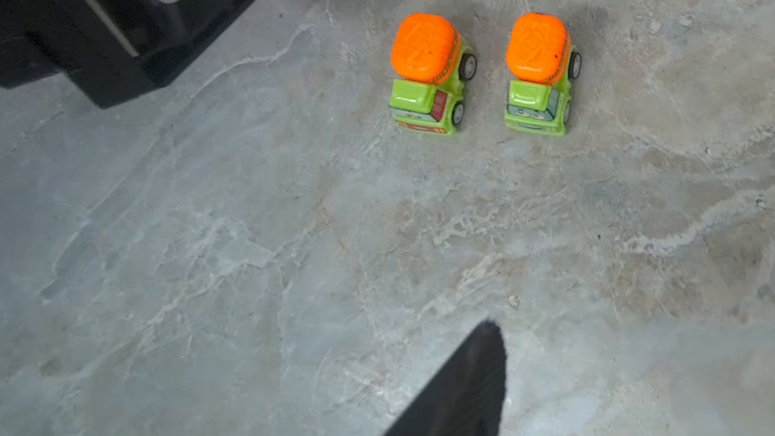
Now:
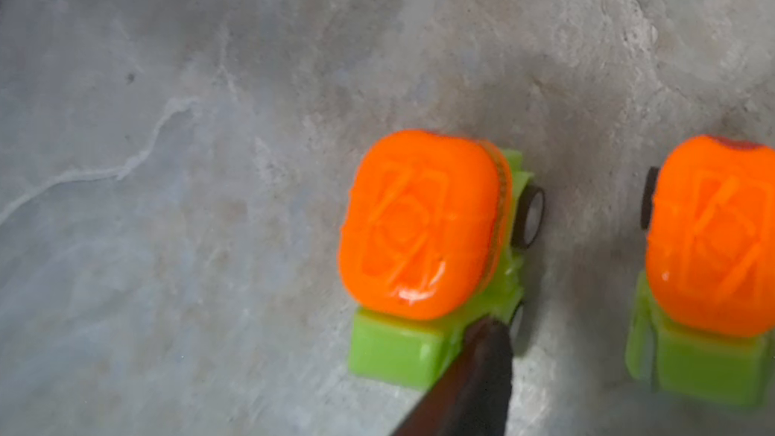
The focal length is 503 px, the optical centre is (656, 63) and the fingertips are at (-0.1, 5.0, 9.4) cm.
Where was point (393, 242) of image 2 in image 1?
[412, 46]
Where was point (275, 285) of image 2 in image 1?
[346, 106]
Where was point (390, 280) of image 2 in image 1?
[410, 60]
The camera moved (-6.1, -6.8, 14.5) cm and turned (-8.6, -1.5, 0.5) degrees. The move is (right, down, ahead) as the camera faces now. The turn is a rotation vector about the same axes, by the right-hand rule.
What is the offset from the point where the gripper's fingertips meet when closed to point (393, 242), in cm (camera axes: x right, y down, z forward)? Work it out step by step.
Match in image 1: (412, 46)
Lens distortion: small
With the camera's turn undone = (412, 46) rotated by (8.6, 1.5, -0.5) degrees = (424, -28)
Disparity in y = -28 - 242 = -270 px
Pixels from centre = -28 - 63 = -91 px
Depth = (focal length * move down - pixels from centre * move ahead) / disparity = (503 * (-6.8) - (-91) * 14.5) / (-270) = (-3420.4 - (-1319.5)) / (-270) = -2100.9 / (-270) = 7.8 cm
Right of the camera: about -4.0 cm
Down from the camera: about 2.6 cm
From the fingertips = (right, down, depth) - fingertips = (-4.0, 2.6, 7.8) - (-0.1, 5.0, 9.4) = (-3.9, -2.4, -1.6) cm
Between the fingers? no
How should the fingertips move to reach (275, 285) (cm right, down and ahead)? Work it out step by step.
Match in image 1: (346, 106)
Lens distortion: small
With the camera's turn undone = (346, 106) rotated by (8.6, 1.5, -0.5) degrees = (365, 33)
Disparity in y = 33 - 285 = -252 px
Pixels from centre = 33 - 63 = -30 px
Depth = (focal length * move down - pixels from centre * move ahead) / disparity = (503 * (-6.8) - (-30) * 14.5) / (-252) = (-3420.4 - (-435)) / (-252) = -2985.4 / (-252) = 11.8 cm
Right of the camera: about -8.9 cm
Down from the camera: about 4.9 cm
From the fingertips = (right, down, depth) - fingertips = (-8.9, 4.9, 11.8) - (-0.1, 5.0, 9.4) = (-8.8, -0.1, 2.4) cm
Between the fingers? no
